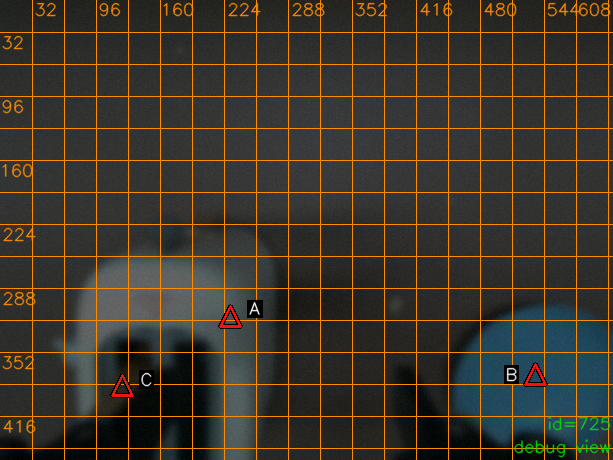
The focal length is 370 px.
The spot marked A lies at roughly 262 millimeters from the camera.
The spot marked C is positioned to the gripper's left.
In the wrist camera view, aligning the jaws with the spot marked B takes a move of 281 millimeters to the right and 130 millimeters down.
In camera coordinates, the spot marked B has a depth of 441 millimeters.
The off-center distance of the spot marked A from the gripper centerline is 46 millimeters to the left.
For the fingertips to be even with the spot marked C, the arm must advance 81 millimeters.
